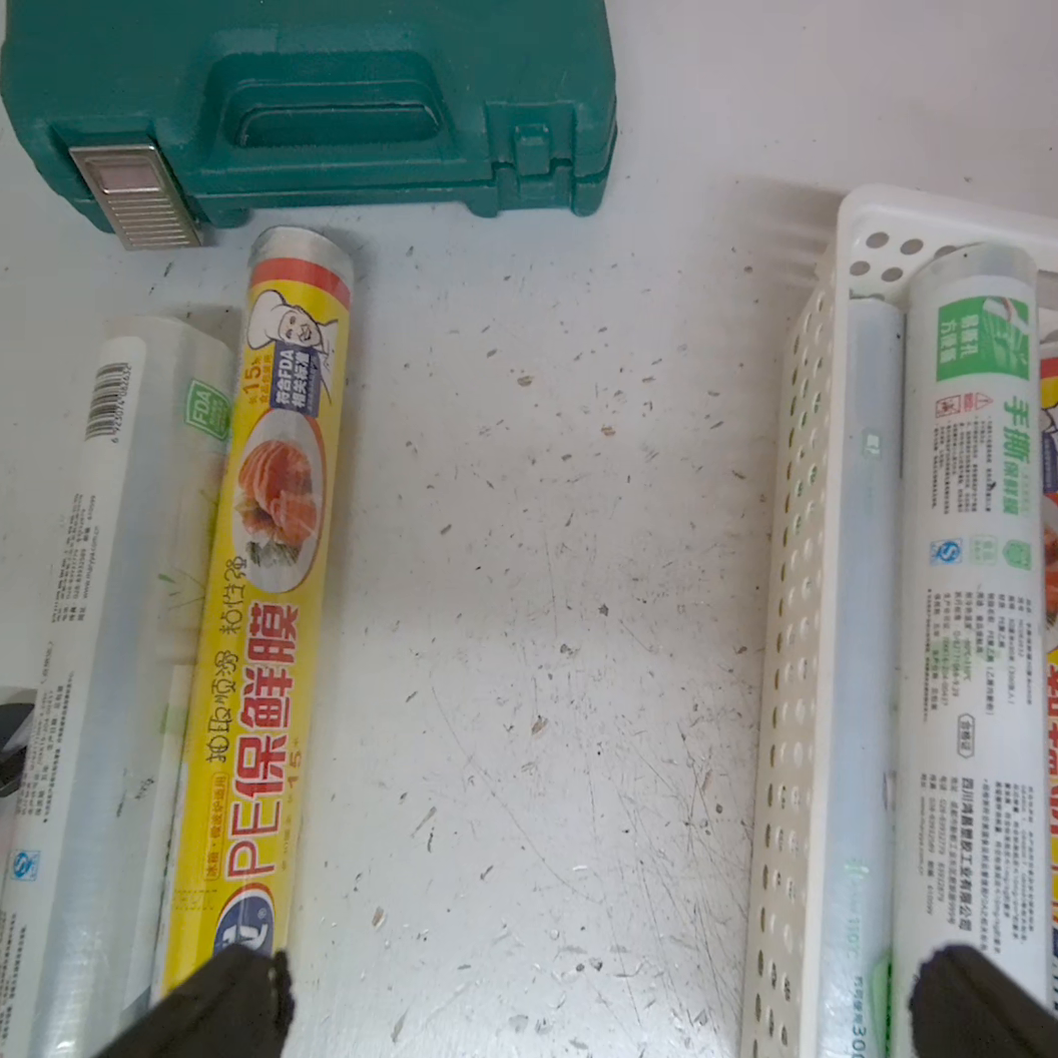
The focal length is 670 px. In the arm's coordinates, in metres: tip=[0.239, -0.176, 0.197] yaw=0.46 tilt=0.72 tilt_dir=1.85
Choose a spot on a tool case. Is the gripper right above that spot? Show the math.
Tool case: at (185, 114)
Where the gripper would land: (531, 843)
Error right in the image ~ -0.143 m
Error up in the image ~ 0.263 m
Image right, in the arm's axes = (cos(yaw), sin(yaw)) = (cos(0.46), sin(0.46)) = (0.896, 0.444)
Image up, in the arm's axes = (-sin(yaw), cos(yaw)) = (-0.444, 0.896)
Move = error right * image right + error up * image up = -0.143 * (0.896, 0.444) + 0.263 * (-0.444, 0.896) = (-0.245, 0.172) m
New position = tip + move = (0.239, -0.176) + (-0.245, 0.172) = (-0.006, -0.004) m
Length of the move = sqrt((-0.245)**2 + 0.172**2) = 0.299 m
Lined up (within 0.02 m)? 0.299 >= 0.02, so no
